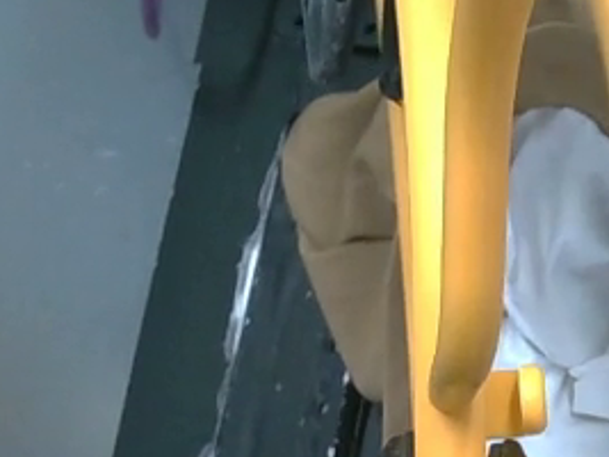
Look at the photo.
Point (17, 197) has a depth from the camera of 54.5 cm.
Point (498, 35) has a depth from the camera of 10.3 cm.
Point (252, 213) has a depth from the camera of 49.3 cm.
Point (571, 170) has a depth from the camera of 32.4 cm.
